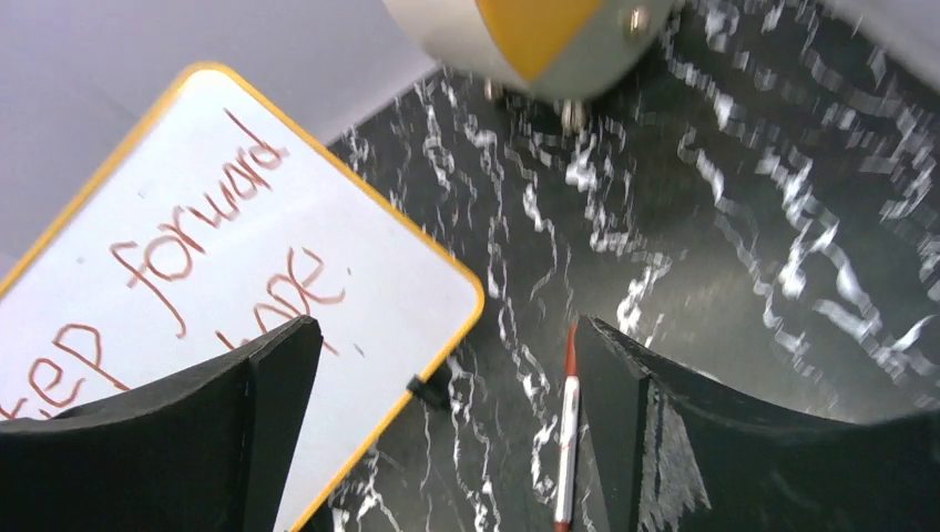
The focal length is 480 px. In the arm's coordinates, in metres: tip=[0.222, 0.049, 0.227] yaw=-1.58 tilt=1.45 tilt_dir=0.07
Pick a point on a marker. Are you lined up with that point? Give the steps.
Marker: pixel (572, 437)
Where the gripper would land if lowered vertically: (631, 451)
Offset right in the image ~ -0.036 m
Offset up in the image ~ 0.013 m
Image right, in the arm's axes = (cos(yaw), sin(yaw)) = (cos(-1.58), sin(-1.58)) = (-0.009, -1.000)
Image up, in the arm's axes = (-sin(yaw), cos(yaw)) = (1.000, -0.009)
Move = offset right * image right + offset up * image up = -0.036 * (-0.009, -1.000) + 0.013 * (1.000, -0.009) = (0.013, 0.036) m
Goal = tip + move = (0.222, 0.049) + (0.013, 0.036) = (0.235, 0.085) m
Length of the move = sqrt(0.013**2 + 0.036**2) = 0.038 m
Lined up (within 0.02 m)? 0.038 >= 0.02, so no
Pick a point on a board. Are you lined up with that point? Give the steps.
Board: pixel (223, 235)
Where the gripper would land if lowered vertically: (631, 451)
Offset right in the image ~ -0.224 m
Offset up in the image ~ 0.146 m
Image right, in the arm's axes = (cos(yaw), sin(yaw)) = (cos(-1.58), sin(-1.58)) = (-0.009, -1.000)
Image up, in the arm's axes = (-sin(yaw), cos(yaw)) = (1.000, -0.009)
Move = offset right * image right + offset up * image up = -0.224 * (-0.009, -1.000) + 0.146 * (1.000, -0.009) = (0.148, 0.223) m
Goal = tip + move = (0.222, 0.049) + (0.148, 0.223) = (0.370, 0.272) m
Length of the move = sqrt(0.148**2 + 0.223**2) = 0.268 m
Lined up (within 0.02 m)? 0.268 >= 0.02, so no
